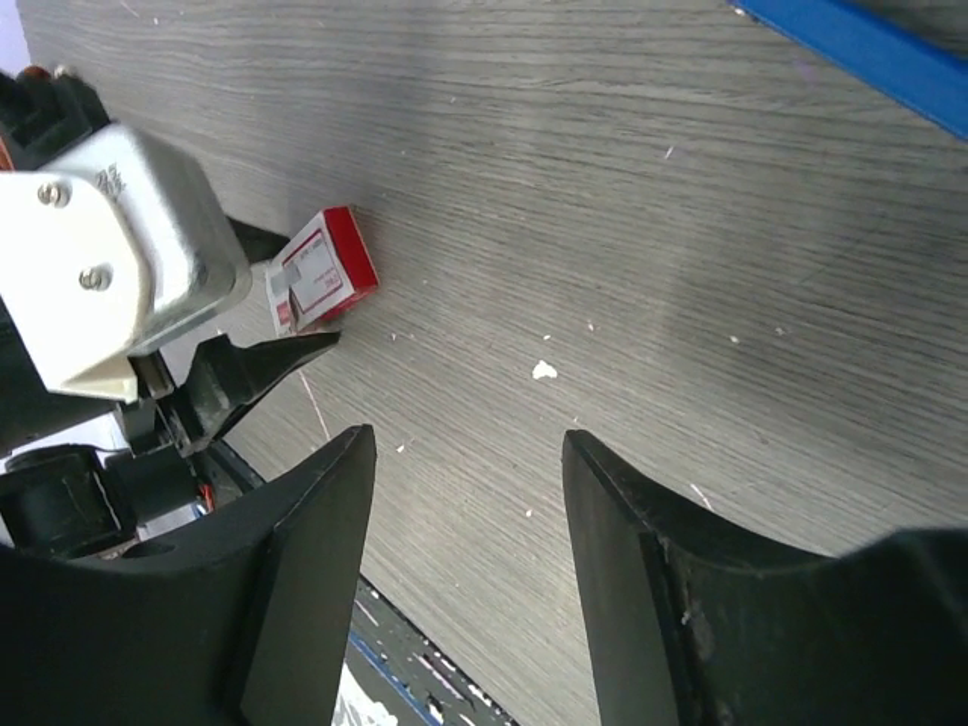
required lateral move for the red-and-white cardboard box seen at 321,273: left
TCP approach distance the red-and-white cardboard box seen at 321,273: 11.8 centimetres
